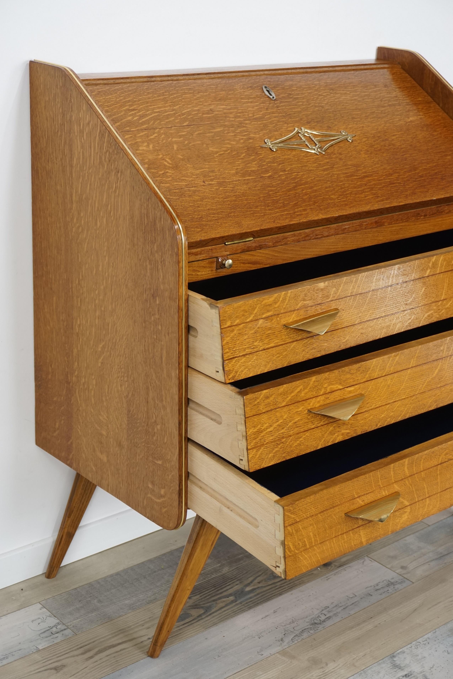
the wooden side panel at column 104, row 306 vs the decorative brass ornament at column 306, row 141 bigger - The wooden side panel
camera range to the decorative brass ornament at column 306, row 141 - 1.93 m
